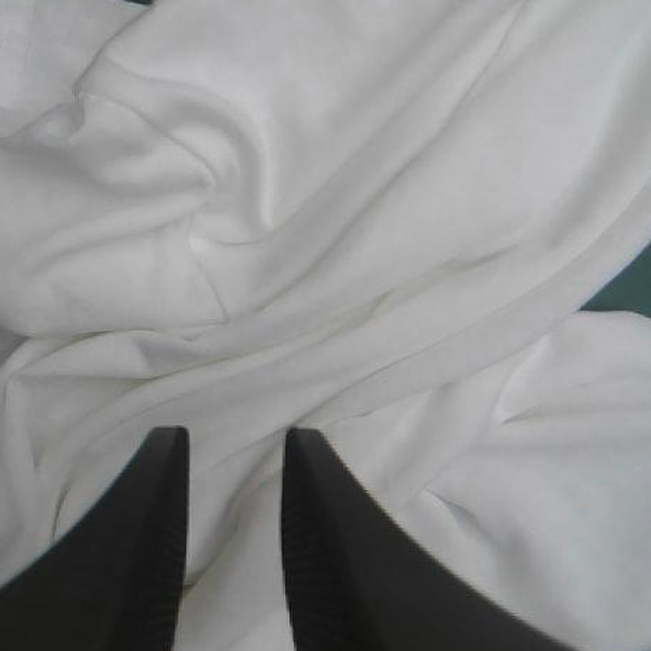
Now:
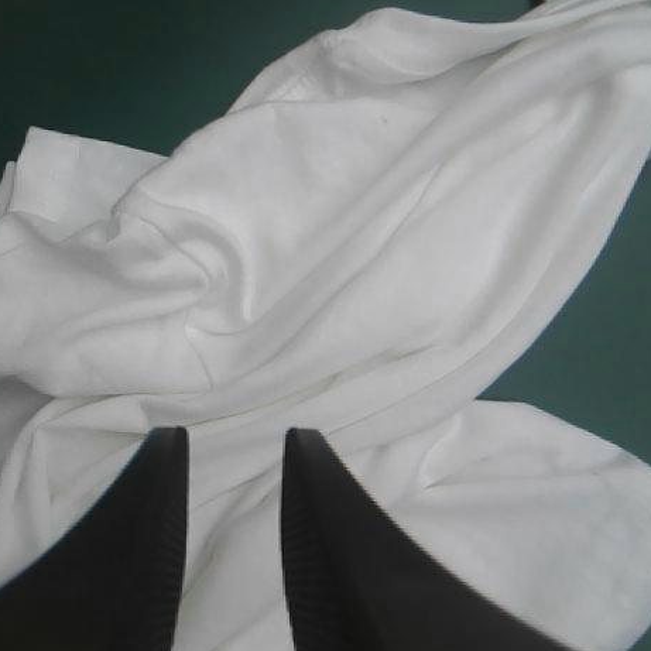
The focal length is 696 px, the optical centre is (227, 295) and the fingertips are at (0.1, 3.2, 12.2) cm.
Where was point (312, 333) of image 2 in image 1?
[354, 243]
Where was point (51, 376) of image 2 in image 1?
[20, 314]
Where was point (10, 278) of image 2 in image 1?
out of view
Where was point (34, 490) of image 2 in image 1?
[13, 455]
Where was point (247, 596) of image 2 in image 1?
[274, 578]
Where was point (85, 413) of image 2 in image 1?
[69, 355]
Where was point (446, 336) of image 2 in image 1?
[536, 234]
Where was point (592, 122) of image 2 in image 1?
out of view
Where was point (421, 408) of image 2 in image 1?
[500, 333]
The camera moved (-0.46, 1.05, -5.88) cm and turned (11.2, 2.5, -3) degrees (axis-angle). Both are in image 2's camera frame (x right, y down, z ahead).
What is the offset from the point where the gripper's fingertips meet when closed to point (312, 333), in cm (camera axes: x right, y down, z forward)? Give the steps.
Same point in image 1: (354, 243)
Lens distortion: small
Without the rotation = (354, 243) rotated by (-11.2, -2.5, 3) degrees = (322, 385)
Disparity in y = 385 - 333 = 52 px
Pixels from centre = 385 - 295 = 90 px
Depth = (focal length · move down - pixels from centre · move ahead) / disparity = (696 · 1.05 - 90 · (-5.88)) / 52 = (730.8 - (-529.2)) / 52 = 1260 / 52 = 24.2 cm
Right of the camera = (x - centre x) · depth / focal length = (312 - 227) · 24.2 / 696 = 3.0 cm
Down from the camera = (y - centre y) · depth / focal length = (333 - 295) · 24.2 / 696 = 1.3 cm
From the fingertips = (right, down, depth) - fingertips = (3.0, 1.3, 24.2) - (0.1, 3.2, 12.2) = (2.9, -1.9, 12.0) cm
Is that point where the fingertips would close? no
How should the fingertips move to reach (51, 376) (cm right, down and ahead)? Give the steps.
Same point in image 1: (20, 314)
Lens distortion: small
Without the rotation = (20, 314) rotated by (-11.2, -2.5, 3) degrees = (-23, 442)
Disparity in x = -23 - 51 = -74 px
Pixels from centre = -23 - 227 = -250 px
Depth = (focal length · move right - pixels from centre · move ahead) / disparity = (696 · (-0.46) - (-250) · (-5.88)) / (-74) = (-320.16 - 1470) / (-74) = -1790.16 / (-74) = 24.2 cm
Right of the camera = (x - centre x) · depth / focal length = (51 - 227) · 24.2 / 696 = -6.1 cm
Down from the camera = (y - centre y) · depth / focal length = (376 - 295) · 24.2 / 696 = 2.8 cm
From the fingertips = (right, down, depth) - fingertips = (-6.1, 2.8, 24.2) - (0.1, 3.2, 12.2) = (-6.2, -0.4, 12.0) cm
Is that point where the fingertips would close? no
